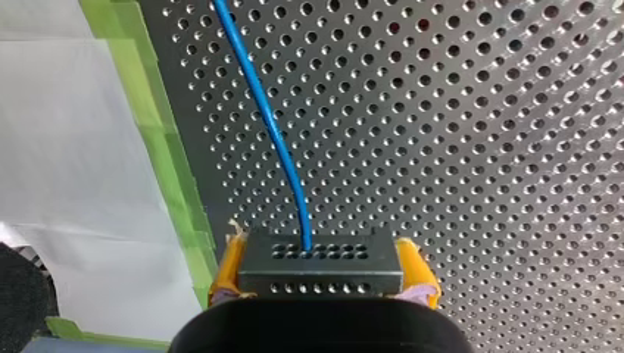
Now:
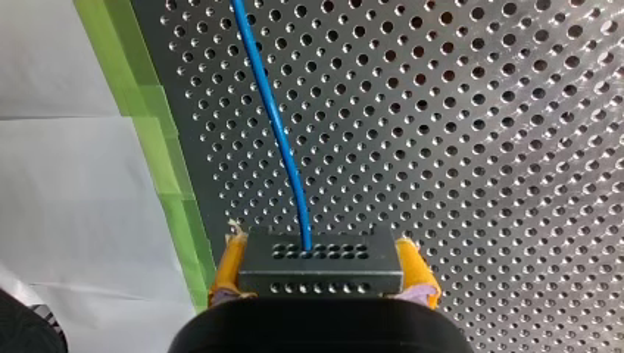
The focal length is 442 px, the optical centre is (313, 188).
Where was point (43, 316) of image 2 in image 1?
[29, 259]
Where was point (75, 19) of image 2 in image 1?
out of view
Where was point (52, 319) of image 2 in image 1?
[38, 262]
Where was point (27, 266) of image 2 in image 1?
[8, 206]
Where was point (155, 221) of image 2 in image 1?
[136, 156]
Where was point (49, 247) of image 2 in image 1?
[29, 186]
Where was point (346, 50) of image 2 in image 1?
out of view
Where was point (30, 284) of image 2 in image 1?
[12, 225]
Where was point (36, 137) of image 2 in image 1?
[6, 64]
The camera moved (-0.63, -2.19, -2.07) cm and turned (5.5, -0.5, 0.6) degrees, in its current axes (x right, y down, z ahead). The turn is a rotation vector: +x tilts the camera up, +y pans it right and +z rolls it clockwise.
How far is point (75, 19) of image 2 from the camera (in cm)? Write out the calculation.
In image 1: out of view, so can't triangulate
Depth by eye ≈ 36.6 cm
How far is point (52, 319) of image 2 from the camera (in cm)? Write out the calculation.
In image 1: (38, 262)
Lens distortion: small
Without the rotation = (38, 262) rotated by (-5.5, 0.5, -0.6) degrees = (39, 309)
Parallax in x = 39 − 52 = -13 px
Pixels from centre = 39 − 313 = -274 px
Depth = (focal length × move right − pixels from centre × move ahead) ÷ parallax = (442 × (-0.63) − (-274) × (-2.07)) ÷ (-13) = (-278.46 − 567.18) ÷ (-13) = -845.64 ÷ (-13) = 65.0 cm
